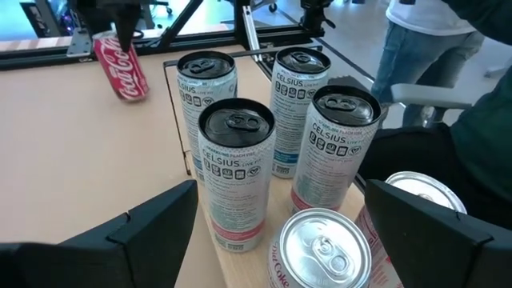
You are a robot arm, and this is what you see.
With the silver canned beverage at (301, 66) as reference, camera depth of the red canned beverage at (120, 61): farther.
To place the red canned beverage at (120, 61) at the silver canned beverage at (301, 66), the robot would have to move it horizontally to the right in the image.
